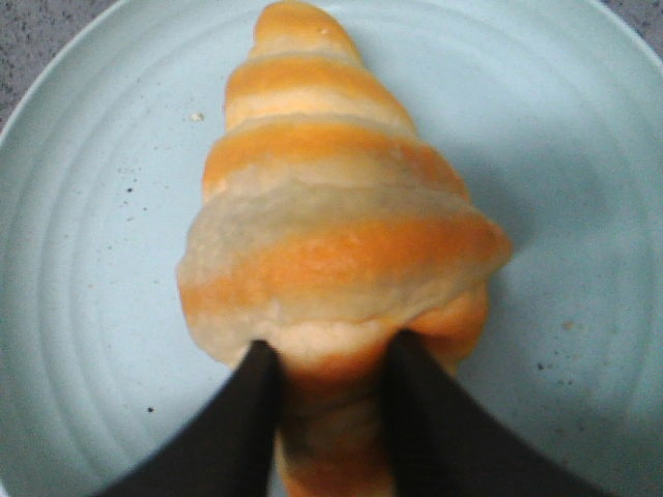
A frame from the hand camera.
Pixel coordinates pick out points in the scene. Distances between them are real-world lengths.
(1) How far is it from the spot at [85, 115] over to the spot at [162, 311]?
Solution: About 7.2 centimetres apart.
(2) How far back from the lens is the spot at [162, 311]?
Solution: Somewhere near 15.5 centimetres.
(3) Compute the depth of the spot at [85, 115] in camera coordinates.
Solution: 17.1 centimetres.
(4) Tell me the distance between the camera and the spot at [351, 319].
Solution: Roughly 10.2 centimetres.
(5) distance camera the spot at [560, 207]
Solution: The depth is 15.1 centimetres.
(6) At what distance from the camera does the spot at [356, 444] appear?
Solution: It's 10.5 centimetres away.
